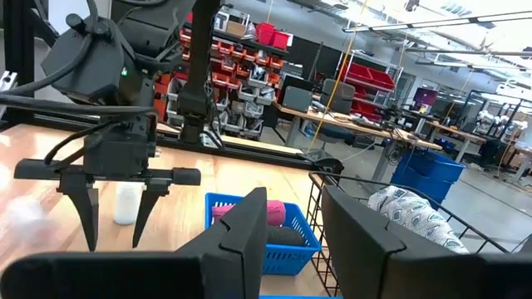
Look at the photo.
Q1. How far forward, along the gripper's axis, is the small white bottle at [130, 189] from the tips of the jaws in mm?
A1. 236 millimeters

Q2. How far forward, along the gripper's axis, is the grey-blue patterned cloth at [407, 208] from the tips of the jaws in mm?
A2. 237 millimeters

Q3. How much left-right adjustment before the fingers are lined up with the grey-blue patterned cloth in mm?
A3. 189 millimeters to the right

Q4. In this wrist-cam shot, is the small white bottle at [130, 189] right of the fingers?
A4. no

Q5. Teleop check: in the wrist view, should I jog up or down to line up with the grey-blue patterned cloth, and how far in mm?
A5. 158 millimeters down

